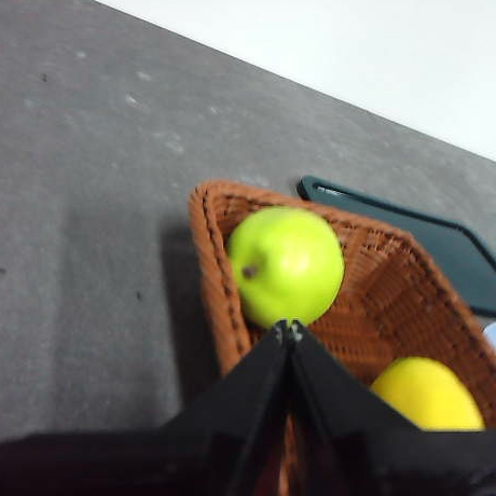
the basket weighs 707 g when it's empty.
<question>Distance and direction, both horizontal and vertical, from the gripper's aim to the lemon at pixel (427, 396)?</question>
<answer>Right: 0.07 m, then down: 0.09 m</answer>
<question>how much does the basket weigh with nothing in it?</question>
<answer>it weighs 707 g when empty.</answer>
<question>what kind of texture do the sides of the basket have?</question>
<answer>they have a woven, wicker-like texture.</answer>
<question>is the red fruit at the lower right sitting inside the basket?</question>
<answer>the fruit at the lower right is in the basket, but it's yellow, not red.</answer>
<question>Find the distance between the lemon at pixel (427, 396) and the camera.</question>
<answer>About 0.25 m</answer>
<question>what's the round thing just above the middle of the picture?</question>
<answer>it's a green apple.</answer>
